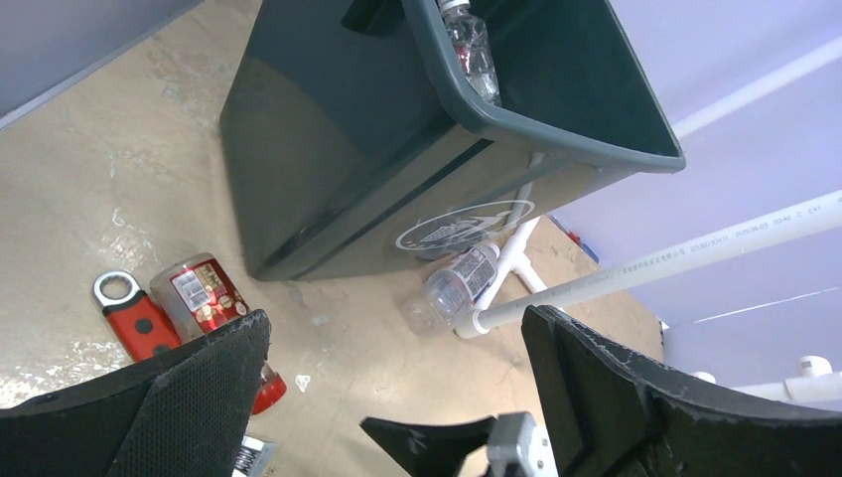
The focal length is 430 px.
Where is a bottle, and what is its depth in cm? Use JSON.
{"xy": [457, 283], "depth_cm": 55.0}
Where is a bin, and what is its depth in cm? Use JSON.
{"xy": [378, 163], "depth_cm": 25.3}
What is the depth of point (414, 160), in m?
0.236
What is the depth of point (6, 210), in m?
0.340
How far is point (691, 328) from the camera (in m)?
1.041
